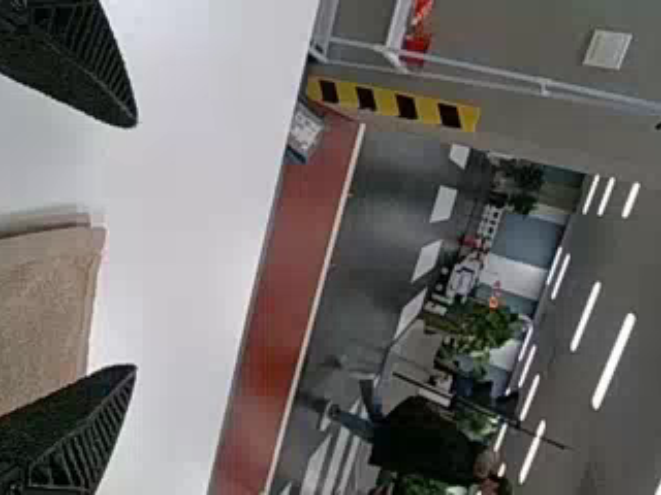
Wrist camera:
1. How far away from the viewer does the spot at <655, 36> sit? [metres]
1.56 metres
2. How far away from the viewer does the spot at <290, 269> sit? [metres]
2.60 metres
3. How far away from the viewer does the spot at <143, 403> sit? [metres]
0.40 metres
